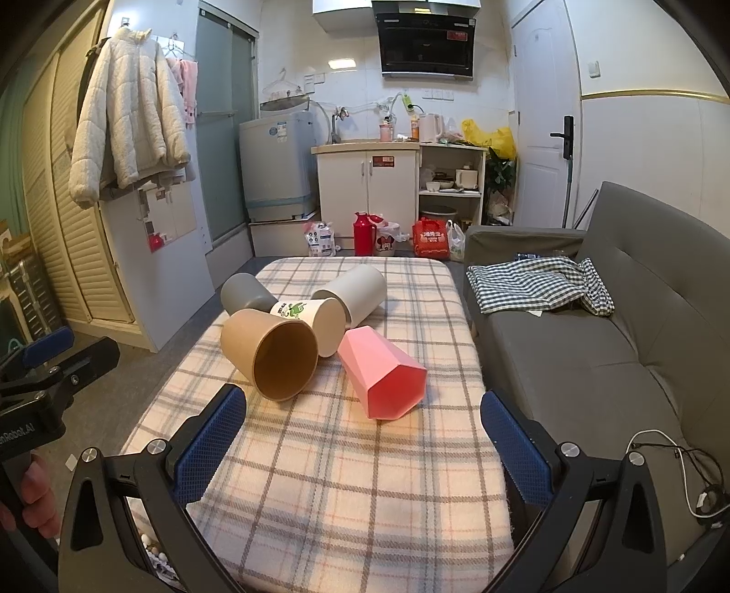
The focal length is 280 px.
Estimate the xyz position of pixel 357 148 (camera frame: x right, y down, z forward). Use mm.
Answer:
(-58, -1087, 1718)

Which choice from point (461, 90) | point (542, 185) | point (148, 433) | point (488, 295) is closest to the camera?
point (148, 433)

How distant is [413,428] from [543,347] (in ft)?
1.823

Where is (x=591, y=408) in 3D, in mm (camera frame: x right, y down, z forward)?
(492, 224, 435)

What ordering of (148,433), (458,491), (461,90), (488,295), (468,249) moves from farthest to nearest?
(461,90) → (468,249) → (488,295) → (148,433) → (458,491)

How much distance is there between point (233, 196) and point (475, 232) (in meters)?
1.681

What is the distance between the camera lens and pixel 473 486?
19.2 cm

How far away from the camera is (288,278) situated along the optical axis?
54.6 centimetres

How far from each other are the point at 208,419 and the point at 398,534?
18.0 cm

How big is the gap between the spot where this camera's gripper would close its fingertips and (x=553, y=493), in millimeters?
95

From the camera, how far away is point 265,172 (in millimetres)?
1763

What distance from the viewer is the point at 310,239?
76.72 inches

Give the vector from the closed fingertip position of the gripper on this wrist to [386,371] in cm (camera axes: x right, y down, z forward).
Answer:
(1.7, 1.9, 10.7)

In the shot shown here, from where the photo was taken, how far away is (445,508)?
7.06 inches

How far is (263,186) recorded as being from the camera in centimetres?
182.7

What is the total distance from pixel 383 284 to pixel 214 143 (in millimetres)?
1802

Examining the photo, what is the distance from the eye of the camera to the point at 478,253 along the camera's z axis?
3.437 ft

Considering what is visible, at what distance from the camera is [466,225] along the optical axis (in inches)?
79.28

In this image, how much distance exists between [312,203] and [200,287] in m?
1.064

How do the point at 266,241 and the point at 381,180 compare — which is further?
the point at 266,241

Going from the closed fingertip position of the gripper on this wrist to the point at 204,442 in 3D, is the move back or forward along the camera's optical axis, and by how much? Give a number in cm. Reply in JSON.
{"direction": "back", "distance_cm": 5.9}

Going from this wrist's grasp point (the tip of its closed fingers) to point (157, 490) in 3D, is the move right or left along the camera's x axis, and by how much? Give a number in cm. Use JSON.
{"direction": "left", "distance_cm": 5.2}

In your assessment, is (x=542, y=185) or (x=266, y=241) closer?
(x=542, y=185)

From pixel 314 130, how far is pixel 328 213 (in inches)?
28.96

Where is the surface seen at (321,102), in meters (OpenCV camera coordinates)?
(-0.364, -1.685, 1.861)

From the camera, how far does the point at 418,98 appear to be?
1.776 meters
